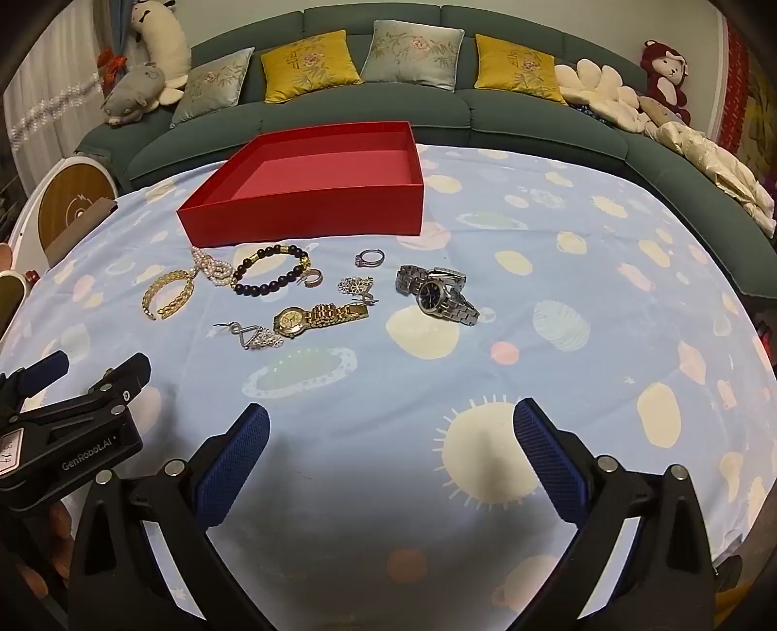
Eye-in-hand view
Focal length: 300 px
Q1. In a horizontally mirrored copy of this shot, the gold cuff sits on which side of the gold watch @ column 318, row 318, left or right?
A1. right

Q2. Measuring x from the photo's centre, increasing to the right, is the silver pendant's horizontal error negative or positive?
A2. negative

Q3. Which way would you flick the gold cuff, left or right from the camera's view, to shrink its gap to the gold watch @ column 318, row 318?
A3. right

